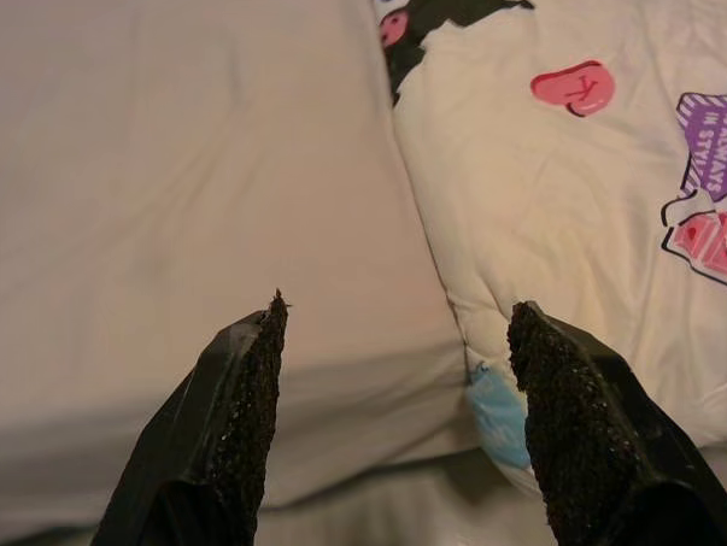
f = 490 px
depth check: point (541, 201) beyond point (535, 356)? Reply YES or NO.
YES
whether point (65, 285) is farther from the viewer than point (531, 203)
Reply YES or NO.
YES
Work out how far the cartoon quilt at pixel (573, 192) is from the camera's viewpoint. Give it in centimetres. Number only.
38.2
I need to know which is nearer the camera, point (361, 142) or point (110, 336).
point (110, 336)
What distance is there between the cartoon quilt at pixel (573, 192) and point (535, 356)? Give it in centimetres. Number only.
31.9
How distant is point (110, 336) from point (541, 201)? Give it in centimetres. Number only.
38.4
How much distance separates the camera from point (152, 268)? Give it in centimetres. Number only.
46.0
